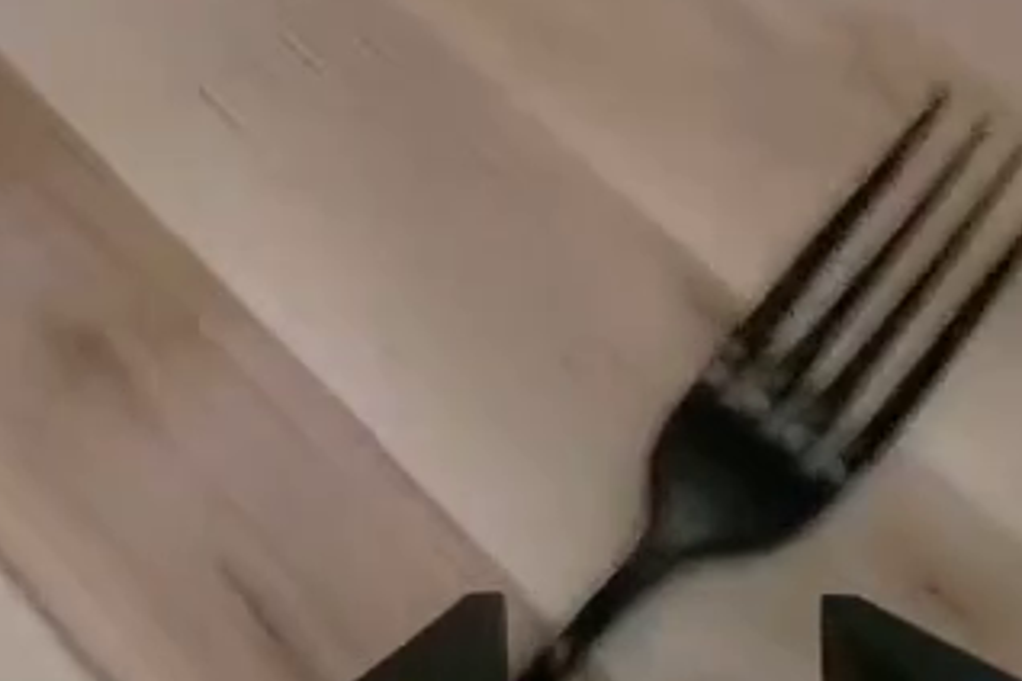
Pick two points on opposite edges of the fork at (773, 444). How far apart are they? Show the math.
Real size ≈ 2.1 cm
Edge pixels: (698, 381), (838, 499)
Size in the image = √((838 - 698)² + (499 - 381)²) = 183 px
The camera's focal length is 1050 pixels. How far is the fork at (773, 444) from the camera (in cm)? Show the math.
Distance = focal length · real size / size in the image = 1050 · 2.1 / 183 = 12.0 cm
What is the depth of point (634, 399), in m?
0.127
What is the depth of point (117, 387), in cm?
13.3
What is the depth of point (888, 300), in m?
0.127
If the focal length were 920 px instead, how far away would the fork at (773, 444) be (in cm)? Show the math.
Distance = focal length · real size / size in the image = 920 · 2.1 / 183 = 10.6 cm
